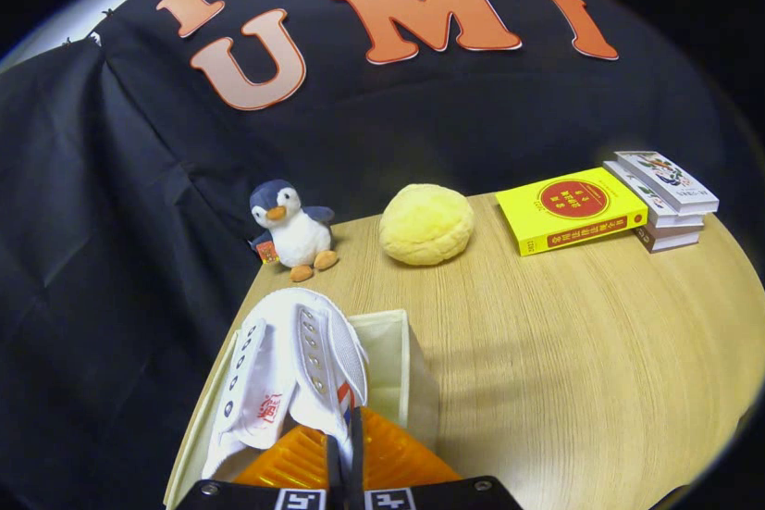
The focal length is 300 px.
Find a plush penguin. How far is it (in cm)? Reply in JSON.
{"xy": [293, 229], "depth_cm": 56.8}
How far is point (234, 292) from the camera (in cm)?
105.0
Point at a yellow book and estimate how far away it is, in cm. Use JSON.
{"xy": [571, 208], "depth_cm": 38.8}
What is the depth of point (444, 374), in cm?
34.9
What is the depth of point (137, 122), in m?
0.63
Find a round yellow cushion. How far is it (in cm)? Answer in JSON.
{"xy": [426, 224], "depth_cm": 43.9}
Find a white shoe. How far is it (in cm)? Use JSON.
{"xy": [289, 370], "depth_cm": 13.6}
